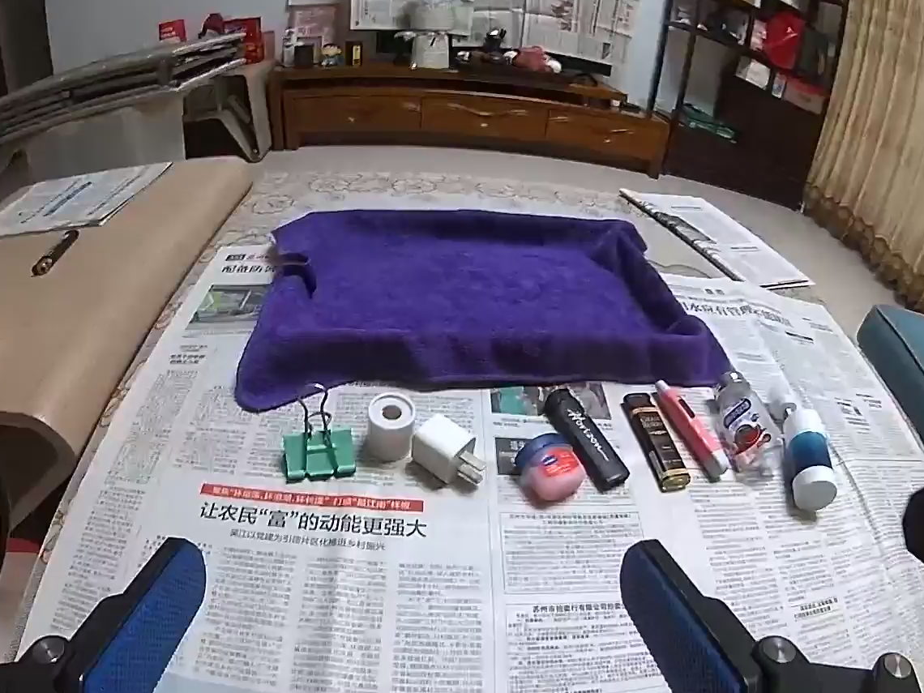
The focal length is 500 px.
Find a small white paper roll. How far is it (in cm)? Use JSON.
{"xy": [391, 417], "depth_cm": 30.3}
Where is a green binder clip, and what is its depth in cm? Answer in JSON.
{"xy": [324, 454], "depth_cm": 29.2}
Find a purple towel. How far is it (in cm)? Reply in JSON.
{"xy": [432, 301], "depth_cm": 41.9}
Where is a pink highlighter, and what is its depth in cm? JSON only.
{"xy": [694, 432], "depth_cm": 31.2}
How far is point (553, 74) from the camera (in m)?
1.767
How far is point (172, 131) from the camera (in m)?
1.363
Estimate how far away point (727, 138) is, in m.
1.931
